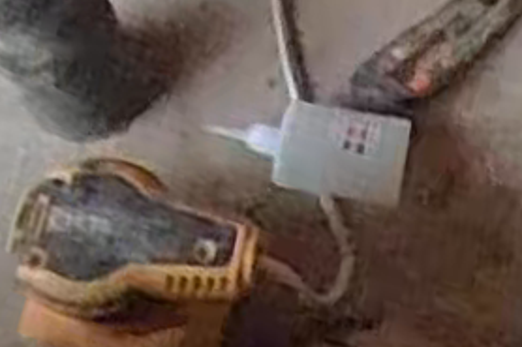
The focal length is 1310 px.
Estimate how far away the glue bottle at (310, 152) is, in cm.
72.8
